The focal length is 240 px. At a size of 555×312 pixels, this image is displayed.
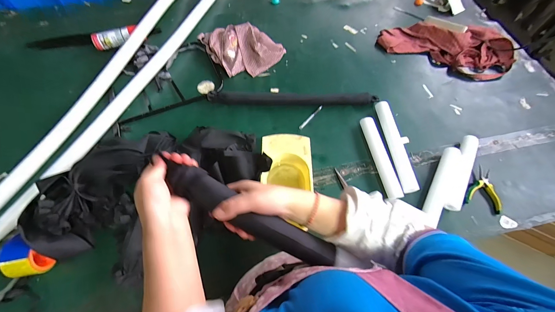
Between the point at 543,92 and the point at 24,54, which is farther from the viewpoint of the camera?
the point at 24,54

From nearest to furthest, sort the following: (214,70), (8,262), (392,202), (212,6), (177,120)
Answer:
1. (392,202)
2. (8,262)
3. (177,120)
4. (214,70)
5. (212,6)

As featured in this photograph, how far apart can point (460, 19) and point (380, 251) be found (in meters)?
1.398

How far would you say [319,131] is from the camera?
84.0 cm

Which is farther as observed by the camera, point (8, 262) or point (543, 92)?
point (543, 92)

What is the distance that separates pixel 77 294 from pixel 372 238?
75.7 centimetres

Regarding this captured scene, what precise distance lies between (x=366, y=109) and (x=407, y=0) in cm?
79.5

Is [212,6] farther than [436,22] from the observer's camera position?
Yes

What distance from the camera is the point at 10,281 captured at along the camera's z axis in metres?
0.623

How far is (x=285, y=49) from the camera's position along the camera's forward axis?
3.359ft

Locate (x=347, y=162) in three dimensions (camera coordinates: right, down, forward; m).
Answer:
(0.235, 0.021, 0.798)

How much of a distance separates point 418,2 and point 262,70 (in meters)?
0.919

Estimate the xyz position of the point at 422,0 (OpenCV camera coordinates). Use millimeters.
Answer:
(739, -793, 1209)

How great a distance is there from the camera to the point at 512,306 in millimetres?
191

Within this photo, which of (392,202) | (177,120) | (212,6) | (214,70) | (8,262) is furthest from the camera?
(212,6)

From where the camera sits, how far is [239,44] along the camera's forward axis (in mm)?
1010

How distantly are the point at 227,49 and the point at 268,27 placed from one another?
0.271 metres

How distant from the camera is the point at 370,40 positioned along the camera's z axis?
3.580 feet

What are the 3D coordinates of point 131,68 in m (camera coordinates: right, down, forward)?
(-0.624, -0.376, 1.012)

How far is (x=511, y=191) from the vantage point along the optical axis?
29.89 inches

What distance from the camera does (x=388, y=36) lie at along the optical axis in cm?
105.6

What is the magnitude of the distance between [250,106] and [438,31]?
87.4 centimetres

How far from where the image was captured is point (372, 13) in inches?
46.53
